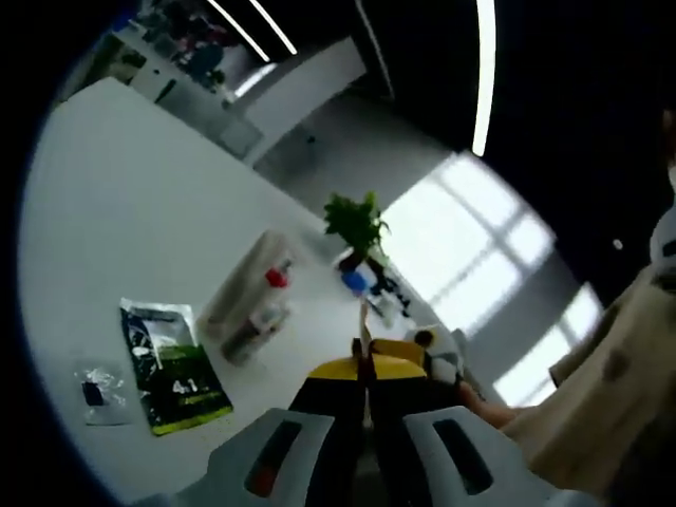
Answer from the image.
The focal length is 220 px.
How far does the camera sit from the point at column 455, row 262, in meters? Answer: about 2.223 meters
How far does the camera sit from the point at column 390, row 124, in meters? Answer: about 2.693 meters
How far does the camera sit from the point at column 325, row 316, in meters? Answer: about 0.618 meters
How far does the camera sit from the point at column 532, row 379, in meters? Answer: about 1.683 meters
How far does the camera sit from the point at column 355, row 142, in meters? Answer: about 2.767 meters
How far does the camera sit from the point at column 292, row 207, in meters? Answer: about 1.232 meters
